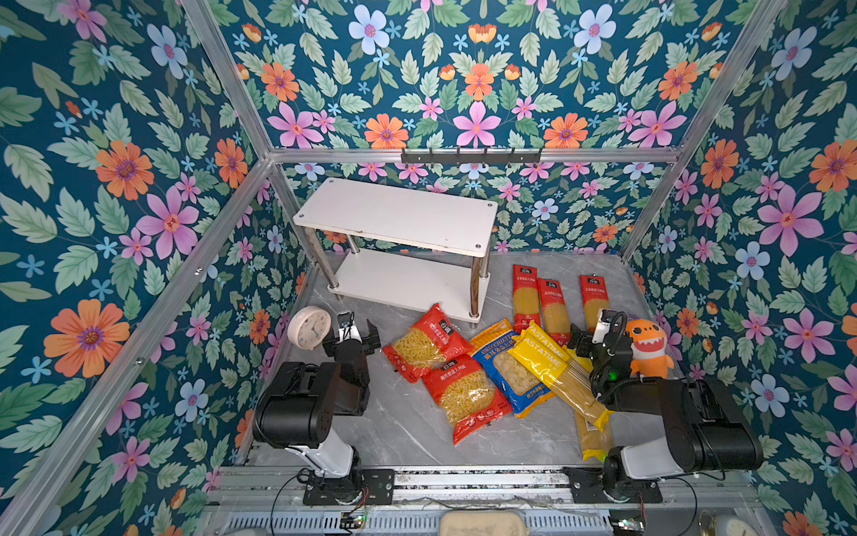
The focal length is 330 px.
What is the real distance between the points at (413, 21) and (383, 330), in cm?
79.7
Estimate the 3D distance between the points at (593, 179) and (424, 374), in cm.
78.9
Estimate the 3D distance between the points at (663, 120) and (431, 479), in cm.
110.4
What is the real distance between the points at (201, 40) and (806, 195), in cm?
129.2
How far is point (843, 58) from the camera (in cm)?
56.9
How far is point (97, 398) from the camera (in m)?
0.503
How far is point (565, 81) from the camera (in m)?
0.804
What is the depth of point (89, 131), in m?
0.512
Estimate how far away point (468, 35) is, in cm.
73.3
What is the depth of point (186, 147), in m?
0.696
